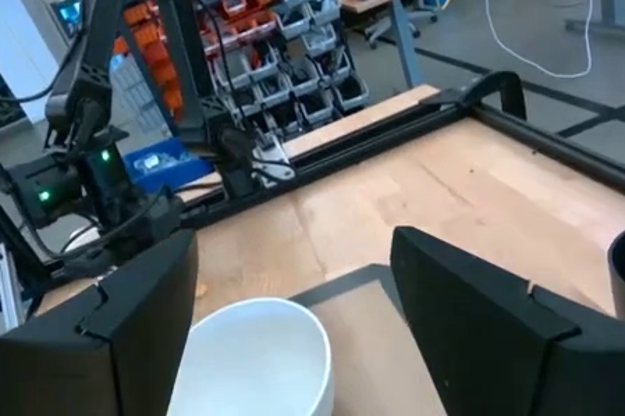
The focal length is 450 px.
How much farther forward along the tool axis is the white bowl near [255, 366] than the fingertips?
22.4 centimetres
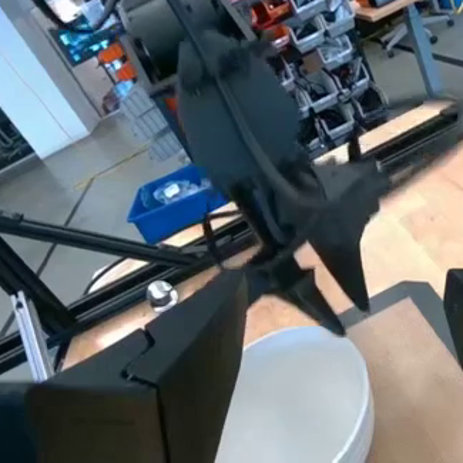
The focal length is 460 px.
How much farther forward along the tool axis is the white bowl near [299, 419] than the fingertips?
22.5 centimetres
